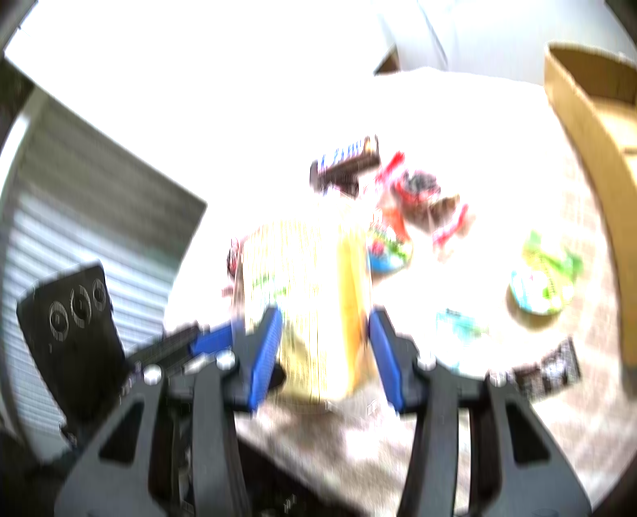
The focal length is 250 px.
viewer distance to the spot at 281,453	156 mm.
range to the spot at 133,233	395 mm.
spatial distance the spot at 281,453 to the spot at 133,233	461 mm.
